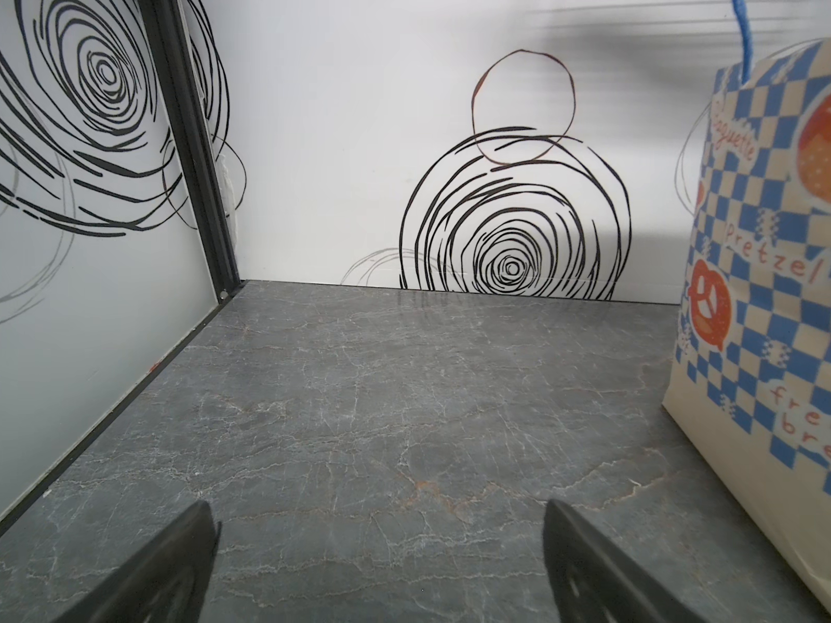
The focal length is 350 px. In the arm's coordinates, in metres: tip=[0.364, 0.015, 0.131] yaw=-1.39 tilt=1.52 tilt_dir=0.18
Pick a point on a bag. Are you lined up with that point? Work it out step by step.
Bag: at (773, 398)
Where the gripper would land if lowered straight down: below the picture
Gap right in the picture ~ 0.218 m
Gap up in the picture ~ 0.084 m
Picture right, in the arm's axes = (cos(yaw), sin(yaw)) = (cos(-1.39), sin(-1.39)) = (0.180, -0.984)
Picture up, in the arm's axes = (-sin(yaw), cos(yaw)) = (0.984, 0.180)
Move = gap right * picture right + gap up * picture up = 0.218 * (0.180, -0.984) + 0.084 * (0.984, 0.180) = (0.122, -0.199) m
New position = tip + move = (0.364, 0.015) + (0.122, -0.199) = (0.486, -0.184) m
Length of the move = sqrt(0.122**2 + (-0.199)**2) = 0.233 m
Lined up (within 0.02 m)? 0.233 >= 0.02, so no
